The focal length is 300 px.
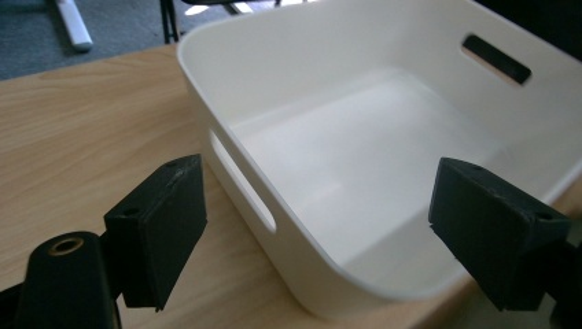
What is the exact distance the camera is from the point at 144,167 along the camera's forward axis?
234 millimetres

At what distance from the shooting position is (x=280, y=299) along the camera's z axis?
0.619 ft

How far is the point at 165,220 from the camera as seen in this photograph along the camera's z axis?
7.4 centimetres

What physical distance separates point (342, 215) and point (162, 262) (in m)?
0.173

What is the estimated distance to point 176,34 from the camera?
0.859 metres

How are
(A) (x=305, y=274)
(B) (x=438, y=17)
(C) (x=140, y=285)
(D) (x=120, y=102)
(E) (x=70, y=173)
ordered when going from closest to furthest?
(C) (x=140, y=285)
(A) (x=305, y=274)
(E) (x=70, y=173)
(D) (x=120, y=102)
(B) (x=438, y=17)

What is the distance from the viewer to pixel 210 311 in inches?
7.08

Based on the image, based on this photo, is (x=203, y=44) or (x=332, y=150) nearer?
(x=203, y=44)

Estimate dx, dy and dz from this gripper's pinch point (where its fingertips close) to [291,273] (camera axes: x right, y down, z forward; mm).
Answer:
(-9, 53, 52)

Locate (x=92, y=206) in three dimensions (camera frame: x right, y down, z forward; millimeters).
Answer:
(-140, 29, 209)

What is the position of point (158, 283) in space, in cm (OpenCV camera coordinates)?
(-3.1, 2.8, 7.0)

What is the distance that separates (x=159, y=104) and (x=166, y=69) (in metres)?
0.054

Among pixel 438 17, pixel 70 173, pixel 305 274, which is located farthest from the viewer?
pixel 438 17

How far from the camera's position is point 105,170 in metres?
0.227

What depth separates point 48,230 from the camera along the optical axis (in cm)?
19.5

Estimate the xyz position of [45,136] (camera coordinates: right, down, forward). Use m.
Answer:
(-0.198, -0.023, 0.239)

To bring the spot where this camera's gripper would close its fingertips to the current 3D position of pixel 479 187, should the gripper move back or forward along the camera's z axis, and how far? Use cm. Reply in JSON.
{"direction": "back", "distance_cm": 3.4}

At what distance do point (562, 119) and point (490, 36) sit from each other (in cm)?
9.4

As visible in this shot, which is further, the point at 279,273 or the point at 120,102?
the point at 120,102

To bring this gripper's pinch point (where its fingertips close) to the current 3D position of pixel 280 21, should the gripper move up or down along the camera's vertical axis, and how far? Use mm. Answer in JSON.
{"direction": "up", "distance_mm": 117}

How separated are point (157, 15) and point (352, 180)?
1.566m

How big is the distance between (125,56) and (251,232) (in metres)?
0.237

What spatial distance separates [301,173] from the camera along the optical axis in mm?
248

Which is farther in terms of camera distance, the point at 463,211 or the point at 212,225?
the point at 212,225

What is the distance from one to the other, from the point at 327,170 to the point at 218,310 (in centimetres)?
13.4

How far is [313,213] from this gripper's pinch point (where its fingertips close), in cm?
11.8

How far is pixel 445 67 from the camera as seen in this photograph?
315 millimetres
